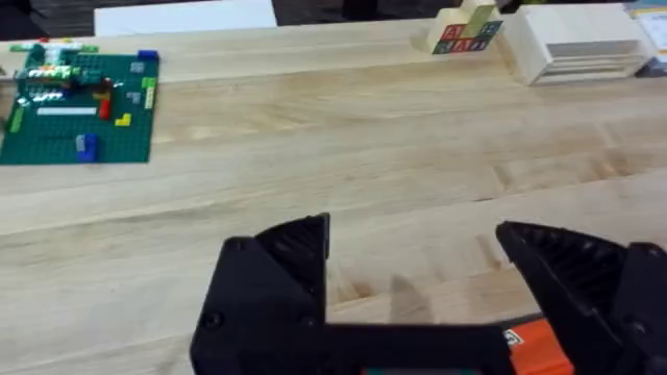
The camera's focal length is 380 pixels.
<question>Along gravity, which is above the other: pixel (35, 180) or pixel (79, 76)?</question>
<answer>pixel (79, 76)</answer>
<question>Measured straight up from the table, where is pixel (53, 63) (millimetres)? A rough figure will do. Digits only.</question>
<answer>44</answer>
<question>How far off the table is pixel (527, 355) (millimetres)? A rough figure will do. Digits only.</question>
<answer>76</answer>
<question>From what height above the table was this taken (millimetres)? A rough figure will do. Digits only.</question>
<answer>432</answer>
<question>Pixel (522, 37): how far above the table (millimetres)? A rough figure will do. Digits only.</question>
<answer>28</answer>
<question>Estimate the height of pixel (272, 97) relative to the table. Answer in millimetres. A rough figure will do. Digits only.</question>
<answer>0</answer>
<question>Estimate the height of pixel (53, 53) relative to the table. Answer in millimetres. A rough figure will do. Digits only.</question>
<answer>43</answer>
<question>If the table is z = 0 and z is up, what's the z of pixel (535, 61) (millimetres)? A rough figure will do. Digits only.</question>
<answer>32</answer>
